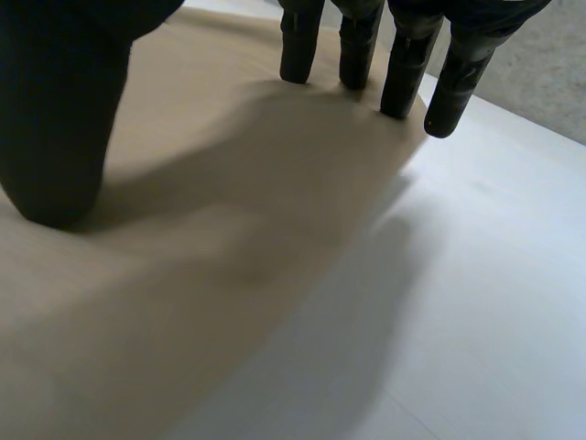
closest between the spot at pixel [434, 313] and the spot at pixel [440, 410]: the spot at pixel [440, 410]
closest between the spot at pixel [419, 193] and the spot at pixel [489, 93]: the spot at pixel [419, 193]
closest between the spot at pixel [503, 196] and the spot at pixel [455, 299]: the spot at pixel [455, 299]
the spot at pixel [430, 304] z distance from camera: 218 mm
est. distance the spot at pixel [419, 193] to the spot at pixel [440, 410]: 167 mm
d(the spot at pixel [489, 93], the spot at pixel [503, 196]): 307 mm
